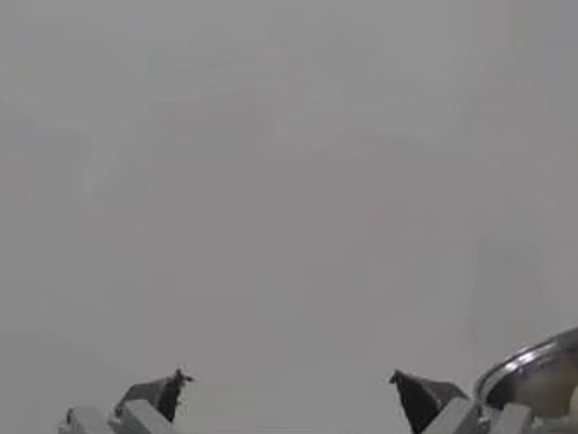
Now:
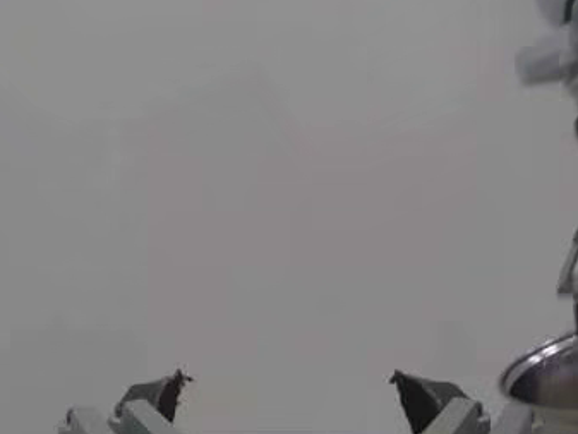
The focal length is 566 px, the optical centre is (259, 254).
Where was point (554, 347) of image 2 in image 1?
[531, 354]
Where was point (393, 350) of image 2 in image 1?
[374, 356]
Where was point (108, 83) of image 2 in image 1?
[92, 86]
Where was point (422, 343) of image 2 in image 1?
[403, 350]
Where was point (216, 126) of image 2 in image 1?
[200, 130]
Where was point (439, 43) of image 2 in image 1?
[423, 52]
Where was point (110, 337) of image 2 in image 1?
[91, 341]
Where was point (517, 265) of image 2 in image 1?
[497, 272]
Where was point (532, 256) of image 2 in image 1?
[512, 264]
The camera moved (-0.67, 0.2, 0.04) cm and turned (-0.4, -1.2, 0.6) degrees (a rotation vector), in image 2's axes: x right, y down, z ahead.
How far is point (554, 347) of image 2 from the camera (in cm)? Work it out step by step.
Match in image 1: (531, 354)
Lens distortion: small
Corrected for the turn = (531, 354) rotated by (0.4, 1.2, -0.6) degrees = (546, 348)
Disparity in x = 546 - 554 = -8 px, too small to triangulate
Depth by eye ≈ 52.1 cm
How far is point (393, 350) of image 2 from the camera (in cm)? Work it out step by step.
Match in image 1: (374, 356)
Lens distortion: small
Corrected for the turn = (374, 356) rotated by (0.4, 1.2, -0.6) degrees = (387, 351)
Disparity in x = 387 - 393 = -6 px, too small to triangulate
Depth by eye ≈ 70.3 cm
